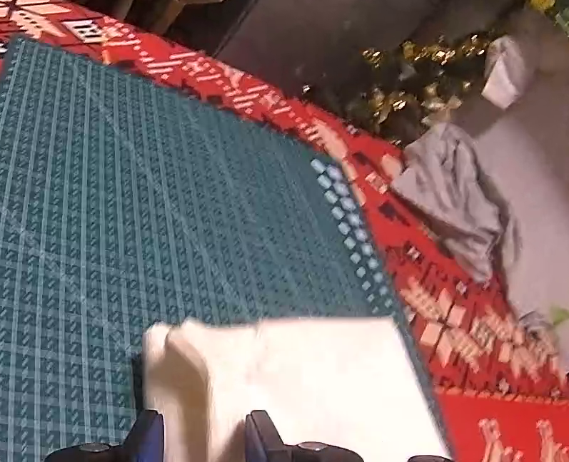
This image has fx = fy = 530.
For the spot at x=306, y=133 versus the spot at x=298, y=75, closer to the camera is the spot at x=306, y=133.
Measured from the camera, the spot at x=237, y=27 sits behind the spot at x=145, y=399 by 54.3 in.
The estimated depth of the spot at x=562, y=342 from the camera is 43.2 in.
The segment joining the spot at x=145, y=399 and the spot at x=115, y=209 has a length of 4.6 in.
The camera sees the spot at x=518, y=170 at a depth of 53.3 in.
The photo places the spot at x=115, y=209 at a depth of 10.6 in.
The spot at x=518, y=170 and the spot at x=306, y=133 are 41.6 in apart.
